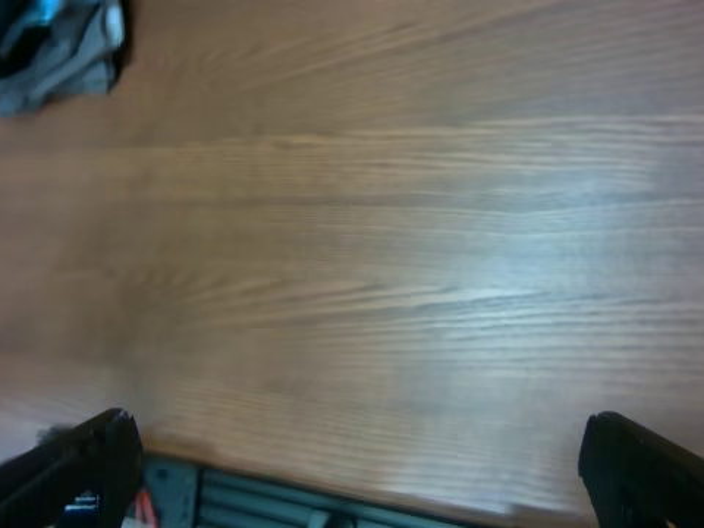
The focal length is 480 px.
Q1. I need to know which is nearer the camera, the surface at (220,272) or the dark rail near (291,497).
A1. The dark rail near (291,497)

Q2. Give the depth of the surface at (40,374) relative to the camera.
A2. Approx. 0.63 metres

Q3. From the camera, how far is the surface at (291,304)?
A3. Approx. 0.51 metres

